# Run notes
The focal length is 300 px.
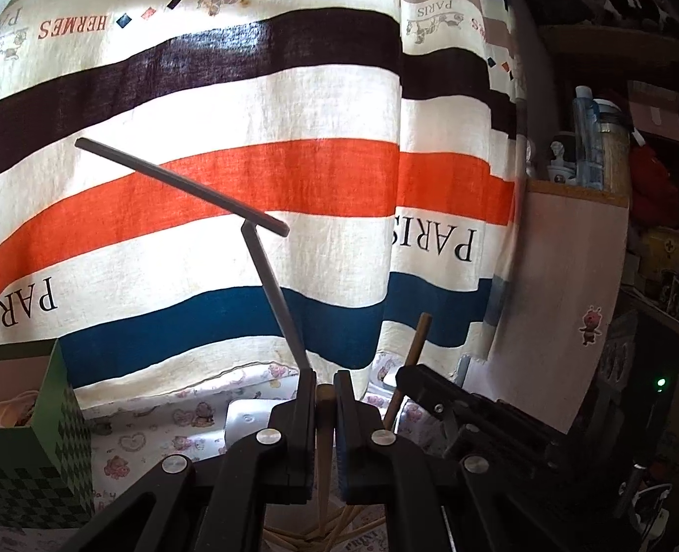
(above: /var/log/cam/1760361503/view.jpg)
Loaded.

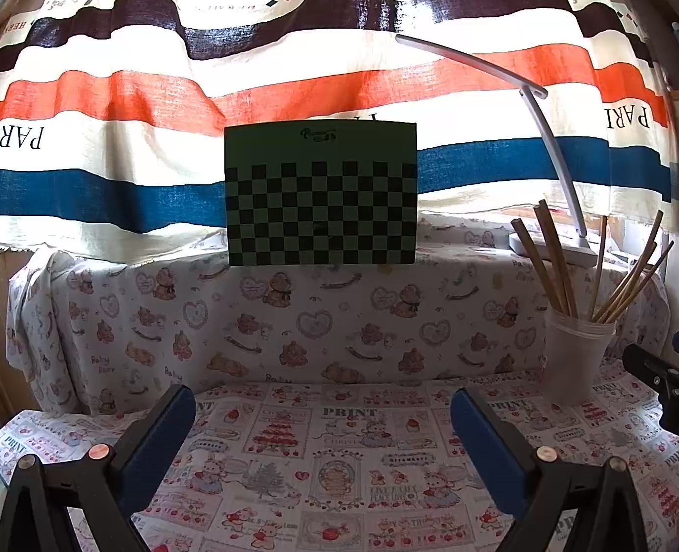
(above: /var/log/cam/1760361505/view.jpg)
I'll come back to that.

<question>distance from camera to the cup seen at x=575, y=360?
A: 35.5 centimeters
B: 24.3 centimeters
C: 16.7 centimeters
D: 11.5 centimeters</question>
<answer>B</answer>
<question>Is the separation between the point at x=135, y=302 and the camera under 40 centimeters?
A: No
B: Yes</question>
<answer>B</answer>
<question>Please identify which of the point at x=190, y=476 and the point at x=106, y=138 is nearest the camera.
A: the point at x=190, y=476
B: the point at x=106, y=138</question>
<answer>A</answer>
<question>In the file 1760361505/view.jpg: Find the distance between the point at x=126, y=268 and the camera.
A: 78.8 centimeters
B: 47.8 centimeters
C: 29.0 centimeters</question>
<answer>C</answer>
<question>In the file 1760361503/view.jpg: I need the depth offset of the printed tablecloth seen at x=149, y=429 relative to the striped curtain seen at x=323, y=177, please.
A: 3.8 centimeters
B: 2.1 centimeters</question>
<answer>A</answer>
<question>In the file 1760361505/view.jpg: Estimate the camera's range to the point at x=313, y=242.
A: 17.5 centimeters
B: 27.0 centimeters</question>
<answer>B</answer>
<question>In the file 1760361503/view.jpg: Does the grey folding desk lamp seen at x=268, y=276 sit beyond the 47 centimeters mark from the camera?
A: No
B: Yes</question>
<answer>A</answer>
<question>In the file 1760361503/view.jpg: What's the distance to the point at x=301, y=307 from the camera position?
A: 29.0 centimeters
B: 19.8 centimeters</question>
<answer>A</answer>
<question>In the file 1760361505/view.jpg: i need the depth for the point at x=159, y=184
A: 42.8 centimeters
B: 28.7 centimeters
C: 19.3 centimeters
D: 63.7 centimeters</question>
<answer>B</answer>
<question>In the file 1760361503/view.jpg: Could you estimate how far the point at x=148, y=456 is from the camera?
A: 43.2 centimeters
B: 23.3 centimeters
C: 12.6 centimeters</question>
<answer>B</answer>
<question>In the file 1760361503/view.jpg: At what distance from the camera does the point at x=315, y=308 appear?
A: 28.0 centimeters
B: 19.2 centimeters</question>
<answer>A</answer>
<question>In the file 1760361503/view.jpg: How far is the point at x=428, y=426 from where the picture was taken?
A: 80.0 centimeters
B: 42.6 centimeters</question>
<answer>B</answer>
